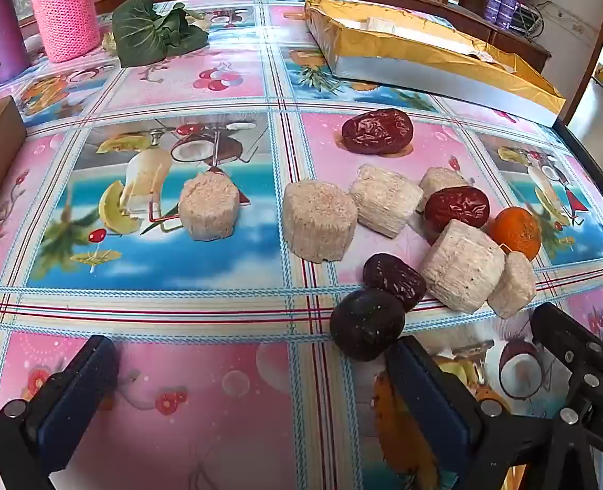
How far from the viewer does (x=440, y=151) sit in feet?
0.665

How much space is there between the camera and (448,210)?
13.4cm

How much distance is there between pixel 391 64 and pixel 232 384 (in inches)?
10.17

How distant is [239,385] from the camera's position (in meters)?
0.104

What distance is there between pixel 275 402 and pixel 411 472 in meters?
0.058

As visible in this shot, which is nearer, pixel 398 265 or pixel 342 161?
pixel 398 265

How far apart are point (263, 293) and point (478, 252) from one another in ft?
0.288

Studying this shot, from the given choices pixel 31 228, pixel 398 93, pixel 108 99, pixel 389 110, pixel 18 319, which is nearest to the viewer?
pixel 18 319

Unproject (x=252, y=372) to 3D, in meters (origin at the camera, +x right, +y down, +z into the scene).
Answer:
(-0.016, 0.045, 0.107)

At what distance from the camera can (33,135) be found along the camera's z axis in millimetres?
175

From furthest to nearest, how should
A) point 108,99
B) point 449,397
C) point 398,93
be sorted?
point 398,93 > point 108,99 > point 449,397

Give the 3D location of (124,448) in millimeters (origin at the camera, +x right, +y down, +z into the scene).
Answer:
(-58, 71, 82)

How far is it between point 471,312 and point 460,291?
0.012 metres

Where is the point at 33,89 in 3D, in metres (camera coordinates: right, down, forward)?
(-0.281, -0.173, 0.227)

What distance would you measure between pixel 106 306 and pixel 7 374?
0.059 meters

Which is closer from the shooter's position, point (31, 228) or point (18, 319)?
point (18, 319)

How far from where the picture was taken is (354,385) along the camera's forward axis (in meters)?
0.109

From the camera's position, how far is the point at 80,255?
0.408 feet

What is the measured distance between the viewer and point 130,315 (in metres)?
0.112

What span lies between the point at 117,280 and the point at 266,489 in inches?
4.01

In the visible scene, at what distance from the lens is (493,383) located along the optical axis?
4.43 inches

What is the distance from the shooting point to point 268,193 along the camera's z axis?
159mm

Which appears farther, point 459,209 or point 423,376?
point 459,209
